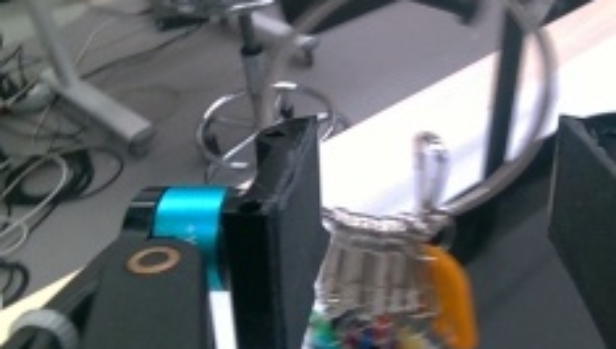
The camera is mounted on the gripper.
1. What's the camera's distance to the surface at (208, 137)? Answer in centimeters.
137.6 centimeters.
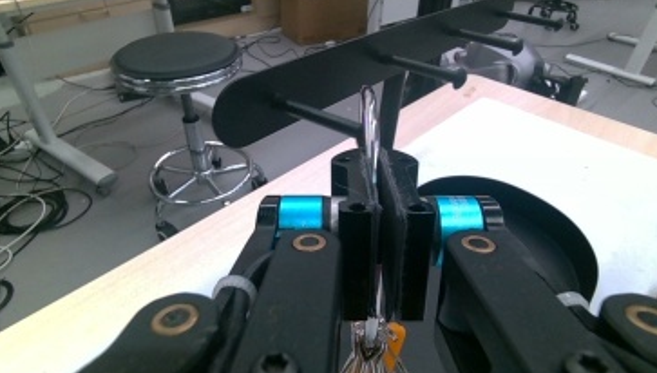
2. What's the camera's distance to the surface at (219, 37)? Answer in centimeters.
107.3 centimeters.
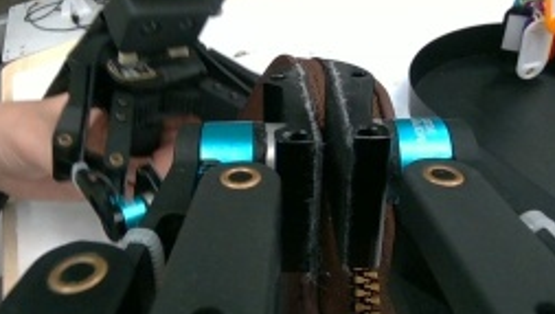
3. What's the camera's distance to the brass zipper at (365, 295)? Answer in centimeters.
10.3 centimeters.
